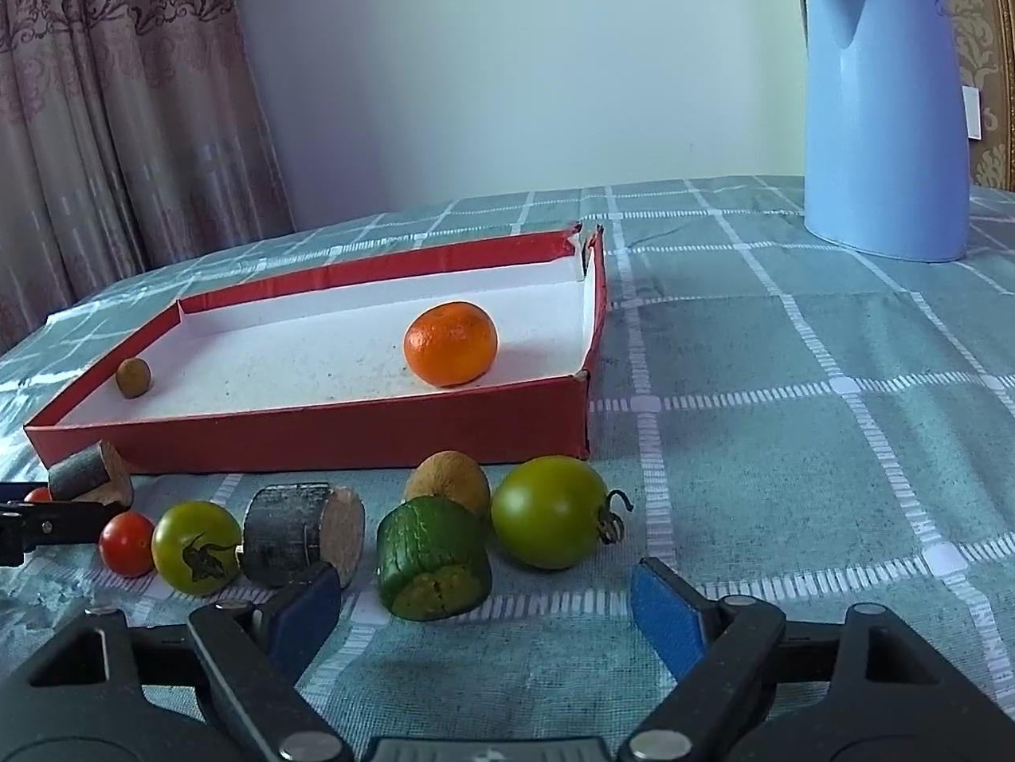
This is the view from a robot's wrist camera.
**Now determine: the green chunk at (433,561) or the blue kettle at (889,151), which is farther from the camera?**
The blue kettle.

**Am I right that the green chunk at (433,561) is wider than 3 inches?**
No.

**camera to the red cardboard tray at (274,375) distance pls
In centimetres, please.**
Roughly 33.8 centimetres from the viewpoint.

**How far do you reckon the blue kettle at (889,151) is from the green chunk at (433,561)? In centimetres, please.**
About 42.1 centimetres apart.

